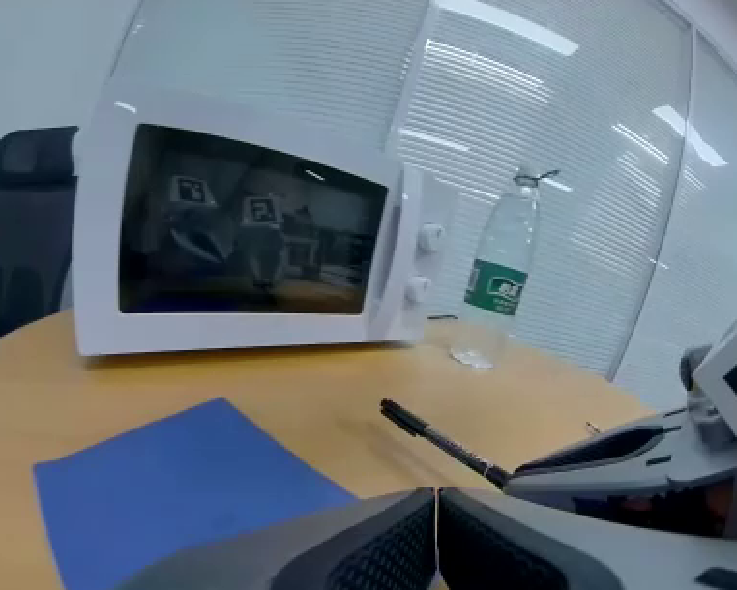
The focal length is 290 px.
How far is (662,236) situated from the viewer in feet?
2.671

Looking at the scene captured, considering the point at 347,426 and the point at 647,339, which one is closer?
the point at 347,426

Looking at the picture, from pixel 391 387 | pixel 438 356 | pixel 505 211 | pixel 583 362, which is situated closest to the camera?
pixel 391 387

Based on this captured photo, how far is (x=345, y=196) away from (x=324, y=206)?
27 millimetres

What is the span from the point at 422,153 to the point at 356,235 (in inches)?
24.98

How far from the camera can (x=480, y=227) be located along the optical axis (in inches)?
34.31

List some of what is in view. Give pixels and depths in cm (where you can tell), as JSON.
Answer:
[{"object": "microwave", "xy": [240, 250], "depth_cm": 29.0}, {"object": "water bottle", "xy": [500, 279]}]

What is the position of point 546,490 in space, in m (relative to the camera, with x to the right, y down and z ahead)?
(0.081, 0.090, 0.101)

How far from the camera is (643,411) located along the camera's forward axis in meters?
0.326

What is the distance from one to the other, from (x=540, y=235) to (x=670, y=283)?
67.1 cm

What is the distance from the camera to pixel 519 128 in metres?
0.823

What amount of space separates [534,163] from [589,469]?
1.001 meters

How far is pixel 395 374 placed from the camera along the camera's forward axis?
0.348 meters

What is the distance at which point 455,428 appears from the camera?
243mm

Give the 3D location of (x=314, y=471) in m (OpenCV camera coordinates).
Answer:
(-0.039, 0.111, 0.170)

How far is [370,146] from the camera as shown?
863 millimetres

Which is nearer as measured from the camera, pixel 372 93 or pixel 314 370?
pixel 314 370

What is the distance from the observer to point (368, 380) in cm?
32.1
